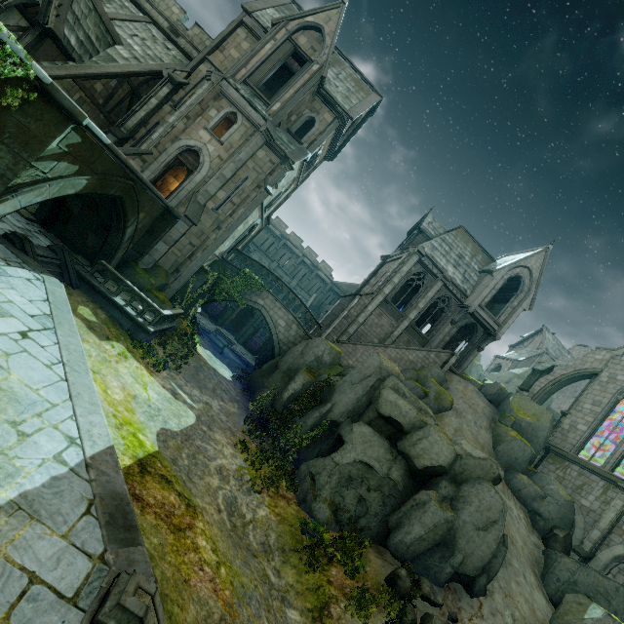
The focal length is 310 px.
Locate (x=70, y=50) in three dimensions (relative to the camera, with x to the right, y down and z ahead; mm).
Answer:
(-11964, -12979, 15469)

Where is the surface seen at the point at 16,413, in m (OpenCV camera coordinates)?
(-5.38, 1.85, 5.67)

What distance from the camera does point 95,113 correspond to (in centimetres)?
1856

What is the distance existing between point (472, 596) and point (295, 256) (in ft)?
129

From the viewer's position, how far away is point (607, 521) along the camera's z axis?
17188 millimetres

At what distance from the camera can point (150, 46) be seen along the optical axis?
2042cm

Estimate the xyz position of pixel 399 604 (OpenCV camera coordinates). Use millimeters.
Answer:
(2954, 9886, 10562)

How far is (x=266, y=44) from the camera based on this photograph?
19.2 m

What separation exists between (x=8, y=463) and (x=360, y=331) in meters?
24.4

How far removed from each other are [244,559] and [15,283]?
10.6 metres

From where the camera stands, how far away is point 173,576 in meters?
6.20

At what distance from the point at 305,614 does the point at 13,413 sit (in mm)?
9470

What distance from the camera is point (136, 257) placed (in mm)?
16750

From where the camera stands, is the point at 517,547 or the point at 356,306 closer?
the point at 517,547

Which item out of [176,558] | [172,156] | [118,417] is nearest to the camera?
[176,558]

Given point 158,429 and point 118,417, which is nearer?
point 118,417

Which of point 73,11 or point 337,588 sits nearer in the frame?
point 337,588

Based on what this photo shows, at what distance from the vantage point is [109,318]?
1410 cm

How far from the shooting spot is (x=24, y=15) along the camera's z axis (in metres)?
15.2

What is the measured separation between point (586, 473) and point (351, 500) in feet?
55.5

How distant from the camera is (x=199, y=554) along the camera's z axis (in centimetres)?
734

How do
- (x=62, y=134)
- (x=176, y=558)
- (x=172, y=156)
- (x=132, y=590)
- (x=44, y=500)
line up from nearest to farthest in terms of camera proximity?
1. (x=132, y=590)
2. (x=44, y=500)
3. (x=176, y=558)
4. (x=62, y=134)
5. (x=172, y=156)

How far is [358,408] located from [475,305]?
1712 cm
